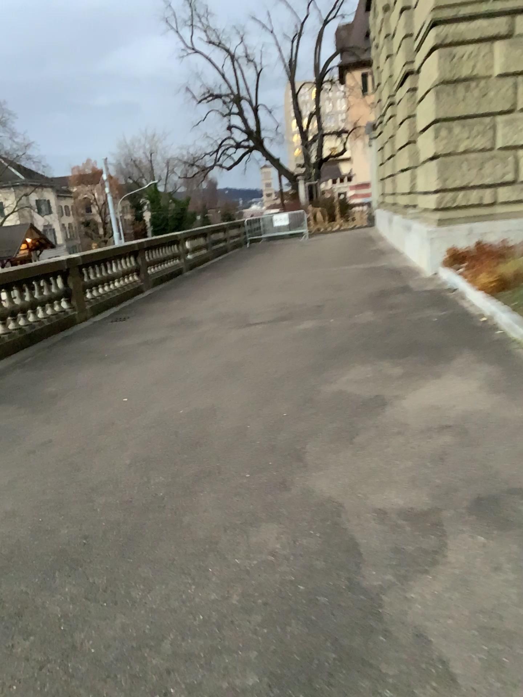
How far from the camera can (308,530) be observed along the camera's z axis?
8.34ft

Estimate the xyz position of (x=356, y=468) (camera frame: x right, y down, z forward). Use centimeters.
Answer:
(51, 67, 305)

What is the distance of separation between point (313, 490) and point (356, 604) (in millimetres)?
851

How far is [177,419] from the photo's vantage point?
13.5 ft

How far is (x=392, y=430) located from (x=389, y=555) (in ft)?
4.00

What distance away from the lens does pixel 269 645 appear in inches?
76.4

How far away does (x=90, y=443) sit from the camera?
3.88m

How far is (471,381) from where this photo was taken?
3.99 m

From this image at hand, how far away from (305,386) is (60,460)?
182 centimetres

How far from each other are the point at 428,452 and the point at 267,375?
191cm

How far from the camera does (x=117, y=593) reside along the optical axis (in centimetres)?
229

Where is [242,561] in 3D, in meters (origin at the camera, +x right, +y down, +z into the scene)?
(-0.07, 0.91, 2.39)

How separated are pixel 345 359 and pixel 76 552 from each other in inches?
113

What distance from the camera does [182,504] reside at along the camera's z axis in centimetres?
291

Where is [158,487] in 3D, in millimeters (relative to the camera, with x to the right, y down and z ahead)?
(-554, 794, 3121)

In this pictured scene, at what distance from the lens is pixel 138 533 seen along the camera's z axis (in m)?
2.69

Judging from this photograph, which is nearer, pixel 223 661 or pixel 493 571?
pixel 223 661

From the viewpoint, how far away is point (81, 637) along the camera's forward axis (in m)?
2.09

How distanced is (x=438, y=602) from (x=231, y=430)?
1969 millimetres
